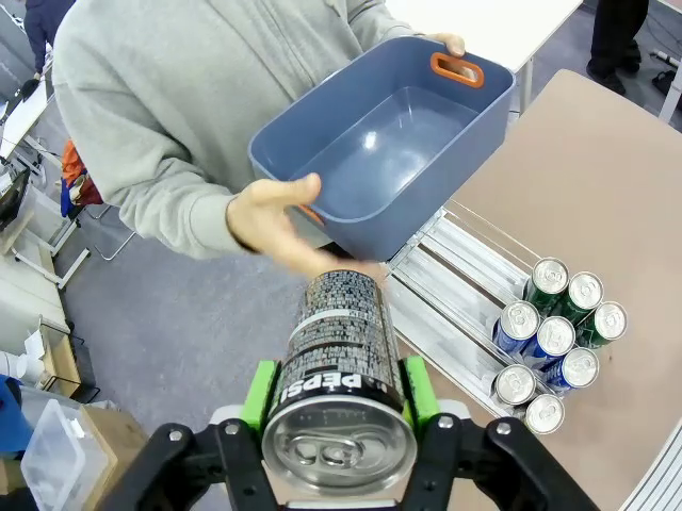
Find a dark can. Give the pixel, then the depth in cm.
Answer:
(339, 367), 11.3 cm

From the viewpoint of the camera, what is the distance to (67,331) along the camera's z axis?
1923 mm

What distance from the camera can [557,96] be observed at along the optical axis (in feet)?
2.385

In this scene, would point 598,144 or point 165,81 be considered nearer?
point 165,81

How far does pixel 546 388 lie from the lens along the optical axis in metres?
0.500

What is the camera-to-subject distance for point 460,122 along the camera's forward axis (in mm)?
469

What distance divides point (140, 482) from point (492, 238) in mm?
658

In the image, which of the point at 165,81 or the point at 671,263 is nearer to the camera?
the point at 165,81

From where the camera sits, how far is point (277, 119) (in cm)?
43.5

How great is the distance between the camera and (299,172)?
0.501m

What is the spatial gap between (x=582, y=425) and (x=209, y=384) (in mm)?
1589

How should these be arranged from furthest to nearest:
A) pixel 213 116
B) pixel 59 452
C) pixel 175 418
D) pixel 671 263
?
pixel 175 418, pixel 59 452, pixel 671 263, pixel 213 116

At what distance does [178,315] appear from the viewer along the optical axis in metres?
1.872

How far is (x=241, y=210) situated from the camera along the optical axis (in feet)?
1.143

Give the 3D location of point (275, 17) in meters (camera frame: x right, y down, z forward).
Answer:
(-0.089, -0.316, 0.429)

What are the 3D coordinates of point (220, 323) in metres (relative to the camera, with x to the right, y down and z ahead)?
(-0.599, 0.318, 1.785)

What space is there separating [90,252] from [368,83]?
102.55 inches

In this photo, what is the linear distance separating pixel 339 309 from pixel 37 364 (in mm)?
2191
